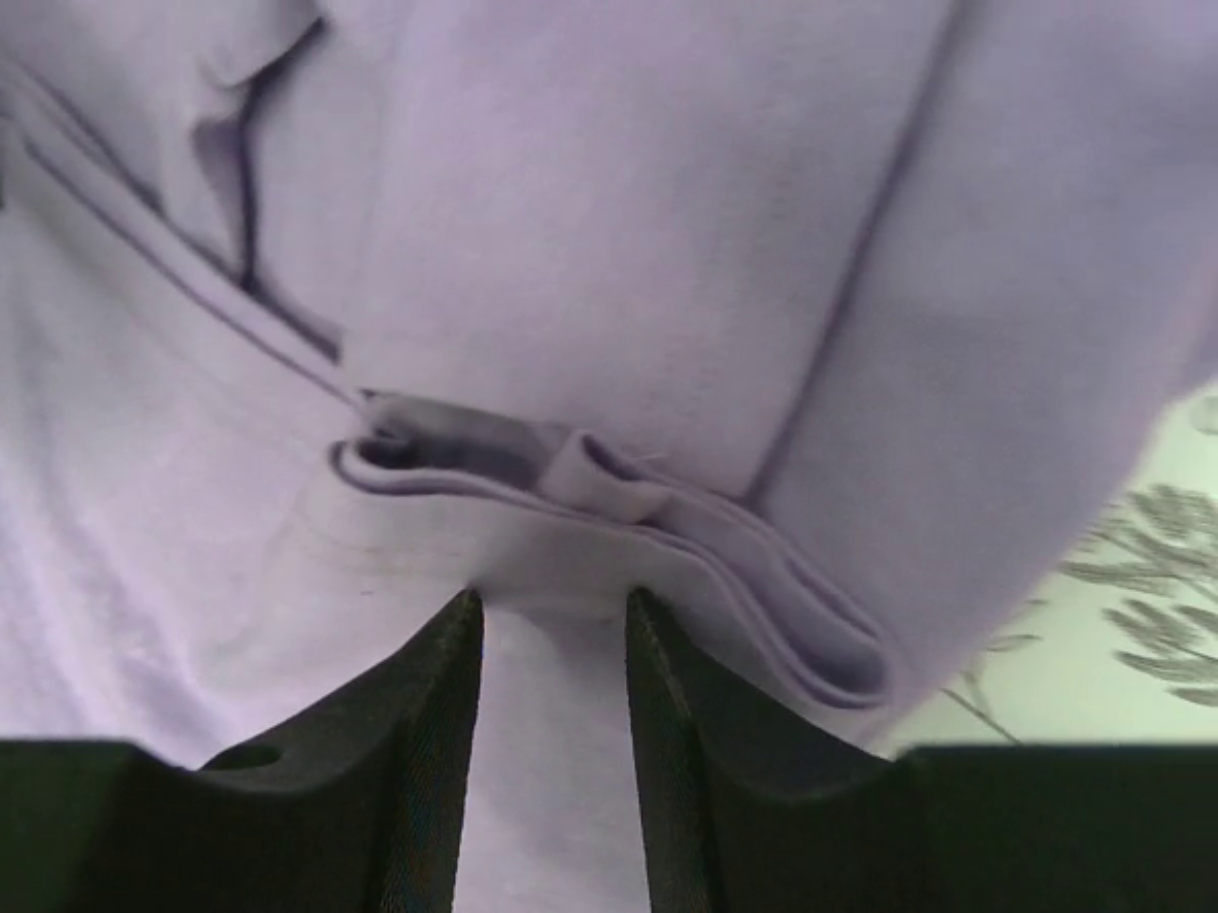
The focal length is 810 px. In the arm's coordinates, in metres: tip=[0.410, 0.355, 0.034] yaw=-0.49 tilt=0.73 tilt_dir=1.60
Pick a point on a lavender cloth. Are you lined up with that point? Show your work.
Lavender cloth: at (813, 308)
Spot straight below the gripper: (552, 607)
Error right in the image: about 0.043 m
Error up in the image: about 0.055 m
Image right, in the arm's axes = (cos(yaw), sin(yaw)) = (cos(-0.49), sin(-0.49)) = (0.882, -0.471)
Image up, in the arm's axes = (-sin(yaw), cos(yaw)) = (0.471, 0.882)
Move = error right * image right + error up * image up = 0.043 * (0.882, -0.471) + 0.055 * (0.471, 0.882) = (0.064, 0.028) m
Goal = tip + move = (0.410, 0.355) + (0.064, 0.028) = (0.474, 0.383) m
Length of the move = sqrt(0.064^2 + 0.028^2) = 0.070 m
Lined up (within 0.02 m)? 0.070 >= 0.02, so no
